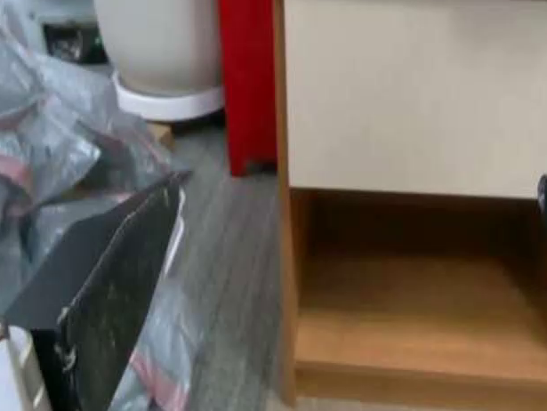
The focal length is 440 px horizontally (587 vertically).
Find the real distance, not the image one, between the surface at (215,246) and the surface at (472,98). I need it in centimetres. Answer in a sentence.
distance from the surface at (215,246) to the surface at (472,98) is roughly 58.6 cm

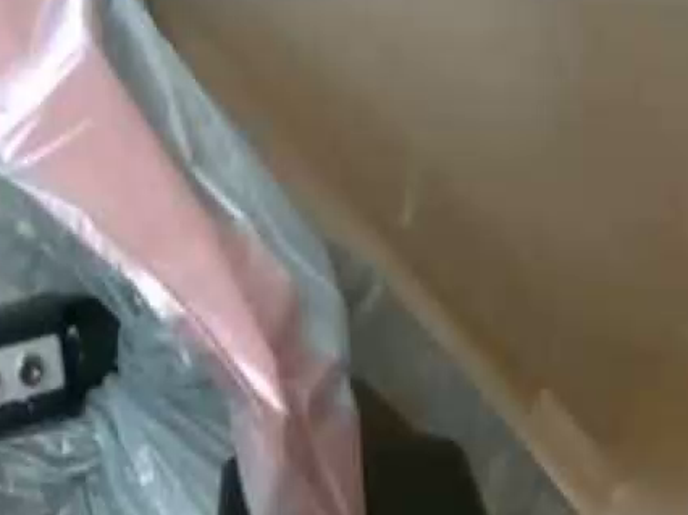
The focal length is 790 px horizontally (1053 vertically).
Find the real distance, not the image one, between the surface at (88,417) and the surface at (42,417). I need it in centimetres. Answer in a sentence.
distance from the surface at (88,417) to the surface at (42,417) is roughly 1.0 cm

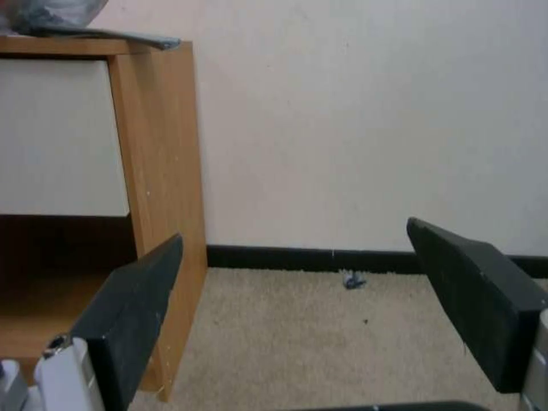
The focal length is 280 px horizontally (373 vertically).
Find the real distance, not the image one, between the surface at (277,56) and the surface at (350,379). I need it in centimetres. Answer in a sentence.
distance from the surface at (277,56) to the surface at (350,379) is roughly 55.4 cm

